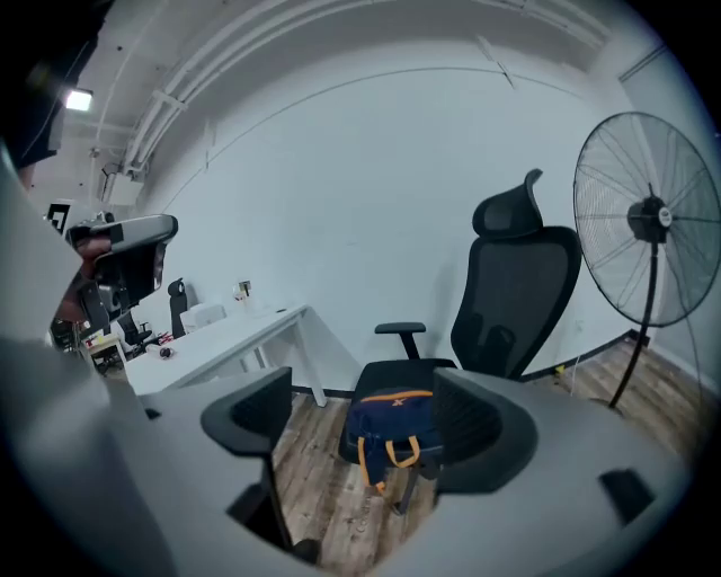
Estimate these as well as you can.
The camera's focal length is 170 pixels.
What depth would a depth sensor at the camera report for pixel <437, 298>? The camera is 33.9 inches from pixel <437, 298>.
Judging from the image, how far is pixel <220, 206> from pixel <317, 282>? Best guess: 41.8 inches.
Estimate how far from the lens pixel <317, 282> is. Around 39.1 inches.
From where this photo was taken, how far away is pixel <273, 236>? That's 39.5 inches.
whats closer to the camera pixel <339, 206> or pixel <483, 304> Looks like pixel <483, 304>.
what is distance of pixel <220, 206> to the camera I'd say 42.3 inches.
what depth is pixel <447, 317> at 34.2 inches or so.
